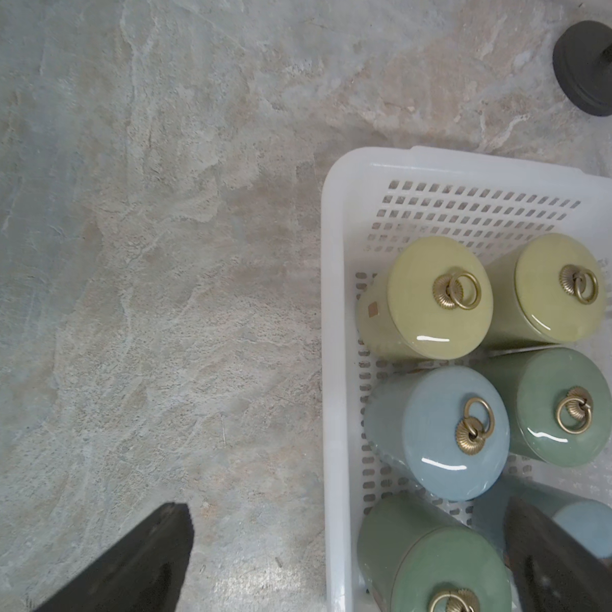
Which direction, left or right in the image, do you nudge the green canister near <552, 385> to move it nearer the grey-blue tea canister near <436, 422>?
left

To slide the grey-blue tea canister near <436, 422> away from the centre of the photo, which side of it should I push, right or left?
left

